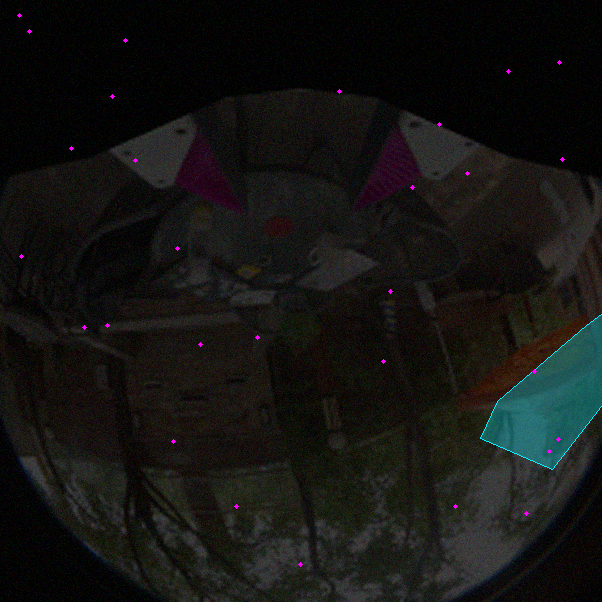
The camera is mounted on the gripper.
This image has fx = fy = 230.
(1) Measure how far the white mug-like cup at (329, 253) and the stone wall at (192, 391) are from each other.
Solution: 3560 millimetres
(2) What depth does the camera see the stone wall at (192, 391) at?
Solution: 3366 millimetres
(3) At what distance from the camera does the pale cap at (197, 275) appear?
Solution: 493 millimetres
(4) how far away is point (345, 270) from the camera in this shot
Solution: 1029 millimetres
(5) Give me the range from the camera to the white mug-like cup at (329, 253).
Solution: 799 millimetres
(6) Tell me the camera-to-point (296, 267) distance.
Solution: 967 millimetres
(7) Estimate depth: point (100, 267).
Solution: 614 millimetres
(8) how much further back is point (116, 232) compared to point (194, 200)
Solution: 121 millimetres
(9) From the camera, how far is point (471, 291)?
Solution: 2879 millimetres
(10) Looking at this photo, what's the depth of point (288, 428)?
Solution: 3174 millimetres
